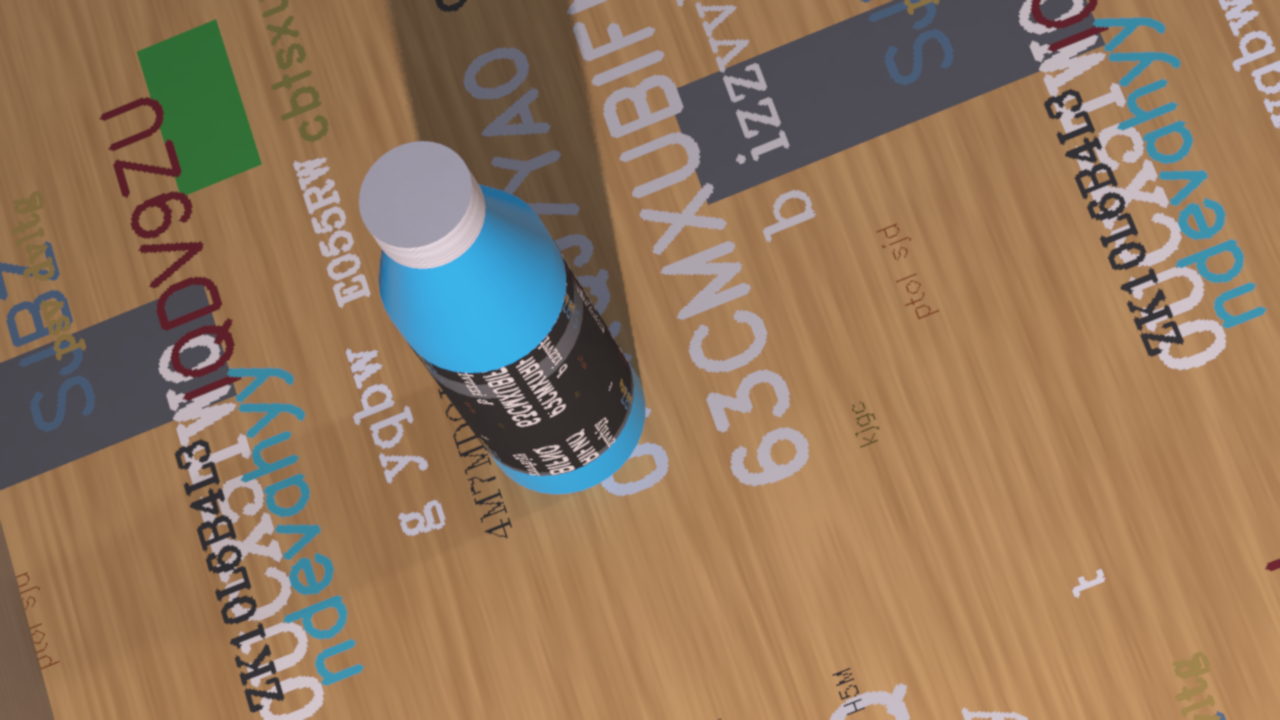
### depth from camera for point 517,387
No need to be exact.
45 in

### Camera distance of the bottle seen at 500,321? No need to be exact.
44 in

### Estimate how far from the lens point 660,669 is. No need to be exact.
47 in

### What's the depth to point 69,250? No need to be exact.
50 in

